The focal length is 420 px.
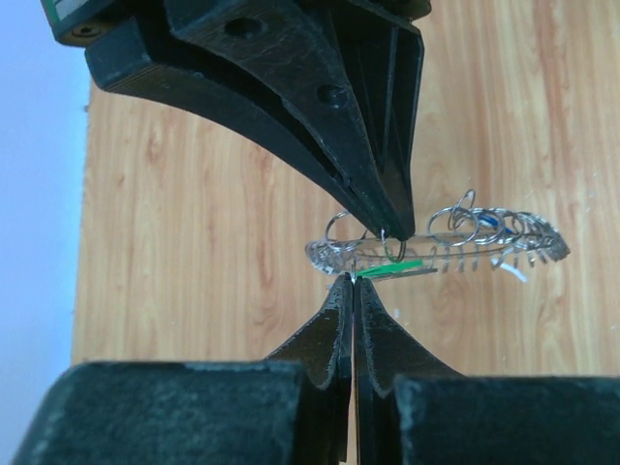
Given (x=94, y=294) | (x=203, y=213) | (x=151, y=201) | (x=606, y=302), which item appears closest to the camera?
(x=606, y=302)

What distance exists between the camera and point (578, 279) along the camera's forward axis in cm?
30.3

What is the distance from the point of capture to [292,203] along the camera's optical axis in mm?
458

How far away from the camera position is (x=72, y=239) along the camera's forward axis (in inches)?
26.37

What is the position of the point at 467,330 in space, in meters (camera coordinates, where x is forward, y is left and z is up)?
(0.343, -0.135, -0.084)

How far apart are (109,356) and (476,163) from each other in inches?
20.62

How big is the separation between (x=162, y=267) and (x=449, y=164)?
379 millimetres

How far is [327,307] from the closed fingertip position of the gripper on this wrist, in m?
0.04

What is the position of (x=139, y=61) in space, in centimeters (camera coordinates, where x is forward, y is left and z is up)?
(9.5, 3.6, 3.7)

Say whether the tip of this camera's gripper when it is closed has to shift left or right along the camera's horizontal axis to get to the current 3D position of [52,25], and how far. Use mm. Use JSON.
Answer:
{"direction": "left", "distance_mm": 74}

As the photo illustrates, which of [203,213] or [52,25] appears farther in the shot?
[203,213]

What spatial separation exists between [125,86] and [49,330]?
646 millimetres

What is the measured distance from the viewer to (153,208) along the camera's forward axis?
578 millimetres

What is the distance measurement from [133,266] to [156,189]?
0.354 feet

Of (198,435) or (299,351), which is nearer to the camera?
(198,435)

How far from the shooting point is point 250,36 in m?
0.09

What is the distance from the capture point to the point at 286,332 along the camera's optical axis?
442 millimetres

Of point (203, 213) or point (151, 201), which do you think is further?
point (151, 201)

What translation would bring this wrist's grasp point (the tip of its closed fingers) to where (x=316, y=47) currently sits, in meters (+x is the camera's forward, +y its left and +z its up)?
(-0.053, 0.014, 0.061)

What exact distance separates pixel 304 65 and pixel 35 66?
0.71 metres

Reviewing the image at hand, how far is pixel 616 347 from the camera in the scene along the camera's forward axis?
11.17 inches

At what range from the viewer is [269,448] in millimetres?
30

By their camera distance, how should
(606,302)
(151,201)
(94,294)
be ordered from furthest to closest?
(94,294) > (151,201) > (606,302)

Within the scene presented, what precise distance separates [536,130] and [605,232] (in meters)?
0.10

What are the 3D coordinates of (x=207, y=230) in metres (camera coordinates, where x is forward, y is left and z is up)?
(0.520, 0.121, 0.003)

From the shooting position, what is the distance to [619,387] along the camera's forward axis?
31mm

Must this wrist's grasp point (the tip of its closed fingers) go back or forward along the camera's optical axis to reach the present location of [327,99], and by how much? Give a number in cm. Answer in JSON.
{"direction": "back", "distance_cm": 3.3}
